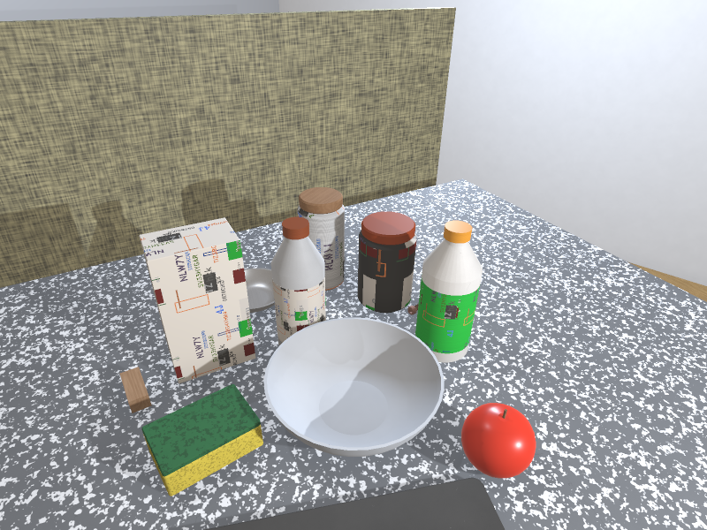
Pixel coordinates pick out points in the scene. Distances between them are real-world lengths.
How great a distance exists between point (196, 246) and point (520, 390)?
0.395 meters

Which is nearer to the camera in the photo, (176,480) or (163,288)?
(176,480)

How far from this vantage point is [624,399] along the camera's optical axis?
540 mm

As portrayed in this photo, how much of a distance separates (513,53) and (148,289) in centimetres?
244.7

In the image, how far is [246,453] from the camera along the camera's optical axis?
47.1 centimetres

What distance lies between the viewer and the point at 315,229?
649mm

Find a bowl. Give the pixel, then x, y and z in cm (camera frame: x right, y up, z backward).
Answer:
[353, 386], at (0.1, -14.0, -54.6)

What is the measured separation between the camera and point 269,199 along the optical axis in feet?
3.228

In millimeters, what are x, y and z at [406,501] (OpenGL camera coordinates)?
(47, -210, -422)

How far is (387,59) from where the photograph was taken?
969 millimetres

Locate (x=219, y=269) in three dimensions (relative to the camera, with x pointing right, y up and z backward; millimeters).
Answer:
(-142, -5, -503)

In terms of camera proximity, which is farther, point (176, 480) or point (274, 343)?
point (274, 343)

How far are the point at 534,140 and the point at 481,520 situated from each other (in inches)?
101.61

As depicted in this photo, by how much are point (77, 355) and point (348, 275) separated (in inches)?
15.11

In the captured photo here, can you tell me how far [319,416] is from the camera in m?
0.509

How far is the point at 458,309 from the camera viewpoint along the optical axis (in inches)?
21.37

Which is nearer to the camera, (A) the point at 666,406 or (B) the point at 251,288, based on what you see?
(A) the point at 666,406

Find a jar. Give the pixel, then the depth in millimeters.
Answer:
[386, 261], 616 millimeters

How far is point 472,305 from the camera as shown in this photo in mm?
550

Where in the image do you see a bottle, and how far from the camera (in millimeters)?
(449,294), 532 millimeters
